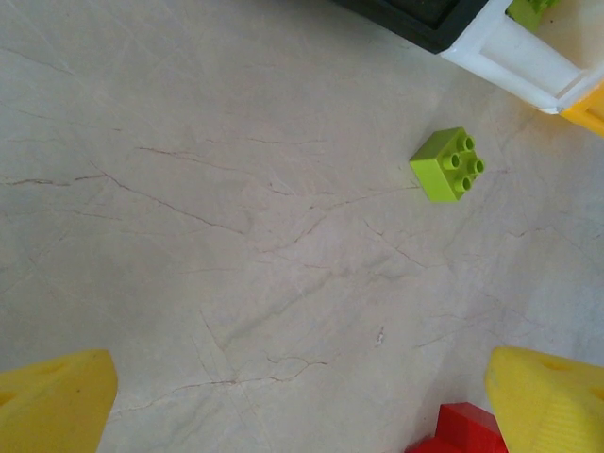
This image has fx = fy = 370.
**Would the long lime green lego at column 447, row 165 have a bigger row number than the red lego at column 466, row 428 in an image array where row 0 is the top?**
no

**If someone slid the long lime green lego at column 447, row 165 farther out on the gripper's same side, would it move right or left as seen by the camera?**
right

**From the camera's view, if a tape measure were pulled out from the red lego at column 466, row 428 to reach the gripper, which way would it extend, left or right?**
left

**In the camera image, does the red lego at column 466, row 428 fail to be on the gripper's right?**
no

